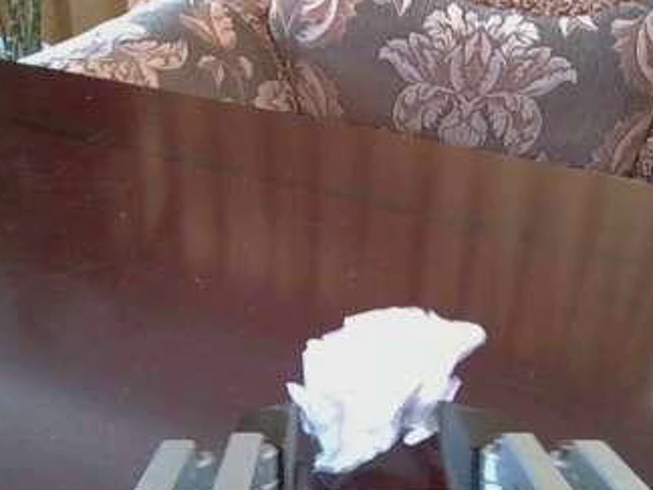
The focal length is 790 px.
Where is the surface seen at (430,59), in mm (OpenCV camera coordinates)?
(172, -307, 1304)

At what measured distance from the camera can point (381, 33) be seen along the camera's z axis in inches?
51.83

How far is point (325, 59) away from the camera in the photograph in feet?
4.433

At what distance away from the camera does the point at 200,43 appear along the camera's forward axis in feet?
4.271

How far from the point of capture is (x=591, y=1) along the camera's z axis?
1.269m

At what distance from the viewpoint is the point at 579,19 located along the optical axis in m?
1.251

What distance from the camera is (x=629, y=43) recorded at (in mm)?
1220

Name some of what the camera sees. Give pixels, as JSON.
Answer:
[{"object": "crumpled white paper scrap", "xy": [381, 386]}]

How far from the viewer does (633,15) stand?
1.225 meters

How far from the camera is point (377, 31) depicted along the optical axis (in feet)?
4.323
